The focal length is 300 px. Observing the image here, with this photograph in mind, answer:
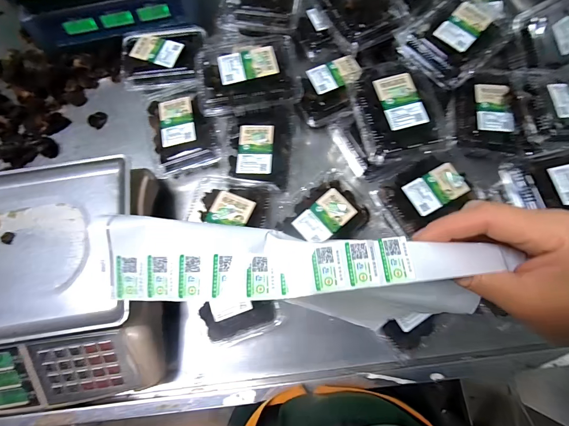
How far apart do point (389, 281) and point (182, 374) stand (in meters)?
0.436

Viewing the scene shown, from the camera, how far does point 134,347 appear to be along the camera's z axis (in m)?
0.424

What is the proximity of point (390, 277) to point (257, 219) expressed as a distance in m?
0.277

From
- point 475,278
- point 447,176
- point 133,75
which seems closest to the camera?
point 475,278

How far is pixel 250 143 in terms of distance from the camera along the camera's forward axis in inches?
20.25

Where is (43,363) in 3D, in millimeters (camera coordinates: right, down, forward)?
(-335, 209, 419)

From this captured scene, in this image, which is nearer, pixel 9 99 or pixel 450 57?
pixel 450 57

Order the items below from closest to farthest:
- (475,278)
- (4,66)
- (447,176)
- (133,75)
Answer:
(475,278), (447,176), (133,75), (4,66)

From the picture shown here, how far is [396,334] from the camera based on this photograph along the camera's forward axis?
42.9cm

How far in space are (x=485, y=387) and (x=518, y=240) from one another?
121.0cm

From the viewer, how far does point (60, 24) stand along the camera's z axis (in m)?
0.574

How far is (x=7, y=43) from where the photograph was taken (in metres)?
0.715

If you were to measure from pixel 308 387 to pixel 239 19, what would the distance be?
0.626 metres

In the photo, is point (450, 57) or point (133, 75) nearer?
point (450, 57)

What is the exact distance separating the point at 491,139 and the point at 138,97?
0.689 metres

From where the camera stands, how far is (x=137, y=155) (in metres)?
0.612

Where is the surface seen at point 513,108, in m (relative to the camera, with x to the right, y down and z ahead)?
(0.386, -0.177, 0.496)

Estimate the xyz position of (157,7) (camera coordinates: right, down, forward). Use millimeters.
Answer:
(-253, -410, 589)

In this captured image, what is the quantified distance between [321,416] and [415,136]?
405 millimetres

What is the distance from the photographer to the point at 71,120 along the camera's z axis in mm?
608

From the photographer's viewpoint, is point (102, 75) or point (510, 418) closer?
point (102, 75)

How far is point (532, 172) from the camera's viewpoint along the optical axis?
436 millimetres

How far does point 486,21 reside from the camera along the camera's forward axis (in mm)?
492
